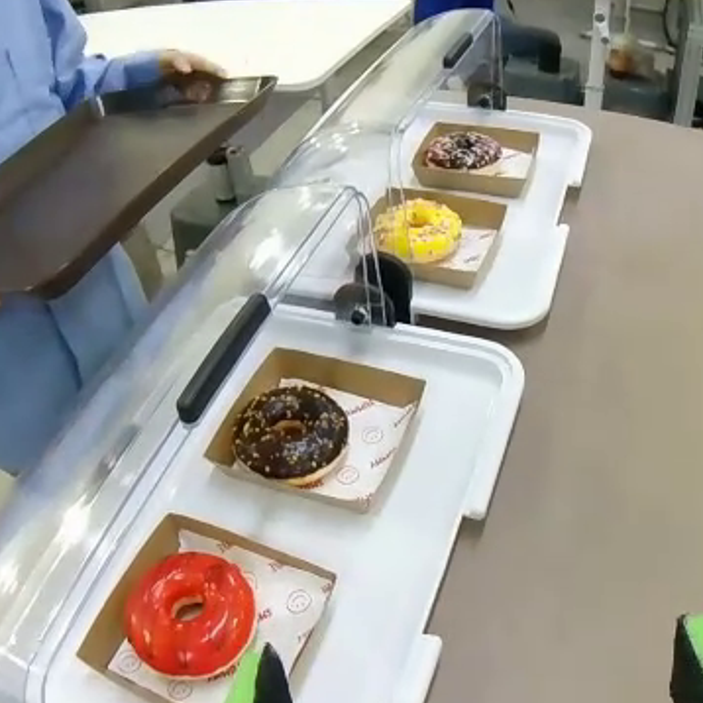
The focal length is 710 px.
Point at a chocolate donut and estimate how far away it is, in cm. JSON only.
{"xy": [289, 431], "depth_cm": 54.8}
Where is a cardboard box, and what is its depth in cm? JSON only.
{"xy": [376, 434], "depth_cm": 57.6}
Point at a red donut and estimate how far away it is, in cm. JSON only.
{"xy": [193, 605], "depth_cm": 46.1}
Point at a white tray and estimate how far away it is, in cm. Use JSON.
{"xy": [364, 674], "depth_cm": 44.8}
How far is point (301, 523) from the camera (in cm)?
52.6
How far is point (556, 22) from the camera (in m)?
3.849
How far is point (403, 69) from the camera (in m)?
0.637
